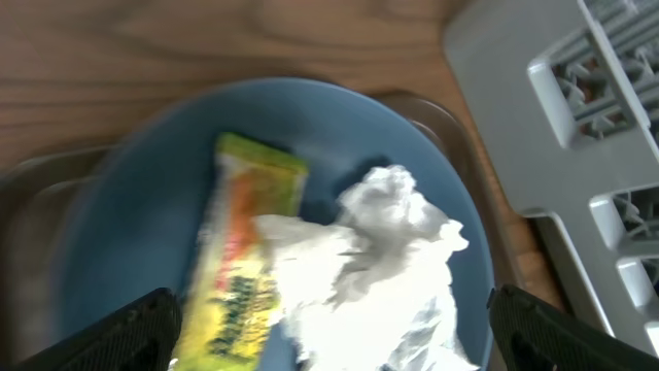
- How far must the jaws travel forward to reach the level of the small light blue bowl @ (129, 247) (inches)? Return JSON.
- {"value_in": 2.3}
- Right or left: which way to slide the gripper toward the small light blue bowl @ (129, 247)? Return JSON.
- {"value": "left"}
